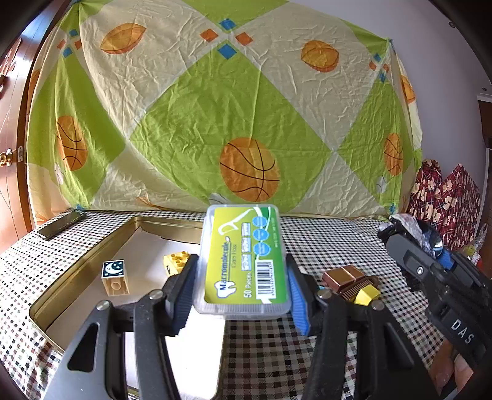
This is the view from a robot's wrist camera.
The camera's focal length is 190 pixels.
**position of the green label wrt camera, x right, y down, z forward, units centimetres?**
(0.3, 3.1, 10.0)

